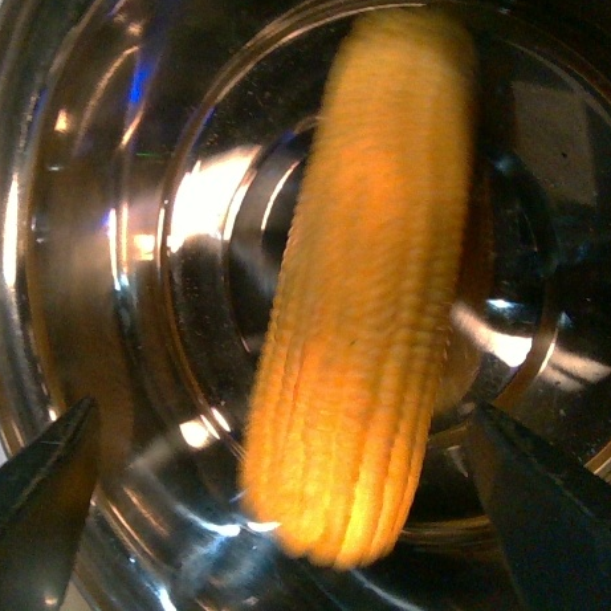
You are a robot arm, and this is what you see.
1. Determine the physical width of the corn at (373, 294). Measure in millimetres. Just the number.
47
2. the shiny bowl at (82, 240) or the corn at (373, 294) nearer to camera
corn
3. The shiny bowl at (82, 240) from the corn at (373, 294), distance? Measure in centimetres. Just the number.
13.2
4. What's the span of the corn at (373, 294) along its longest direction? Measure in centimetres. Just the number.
15.8
